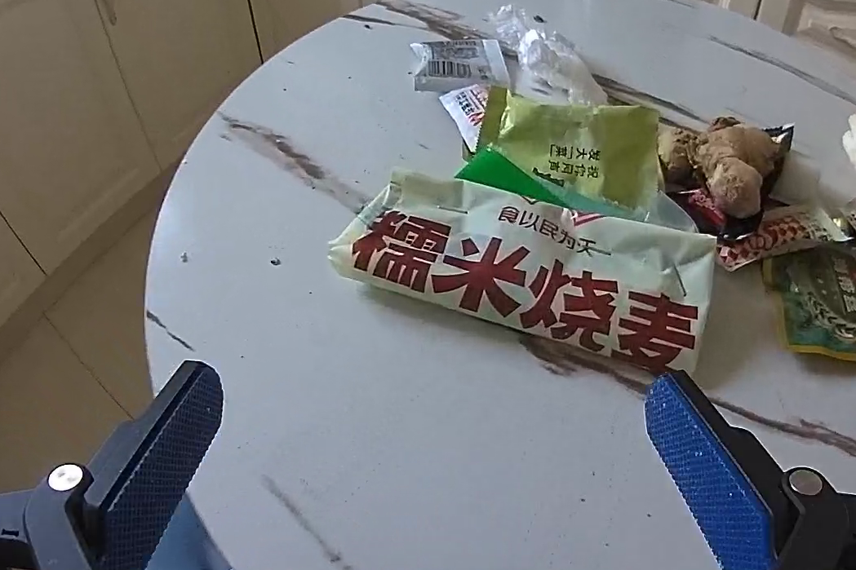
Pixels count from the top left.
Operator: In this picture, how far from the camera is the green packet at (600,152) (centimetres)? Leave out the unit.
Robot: 21.6
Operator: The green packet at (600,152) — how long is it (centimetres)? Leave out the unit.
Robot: 8.1
